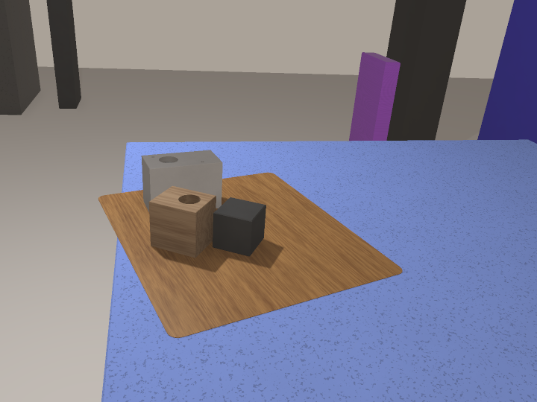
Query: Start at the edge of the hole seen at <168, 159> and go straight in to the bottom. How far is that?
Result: 0.8 cm
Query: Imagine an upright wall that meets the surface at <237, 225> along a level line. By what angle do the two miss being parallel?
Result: 0°
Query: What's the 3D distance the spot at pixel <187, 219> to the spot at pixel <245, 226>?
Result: 7.2 cm
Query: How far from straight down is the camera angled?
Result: 65°
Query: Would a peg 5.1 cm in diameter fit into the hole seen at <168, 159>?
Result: no
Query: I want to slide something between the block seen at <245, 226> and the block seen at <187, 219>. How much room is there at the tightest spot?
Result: 0.8 cm
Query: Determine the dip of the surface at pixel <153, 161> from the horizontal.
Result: 0°
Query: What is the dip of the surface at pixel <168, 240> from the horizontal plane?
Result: 90°
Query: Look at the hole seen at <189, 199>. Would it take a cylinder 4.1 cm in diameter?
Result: no
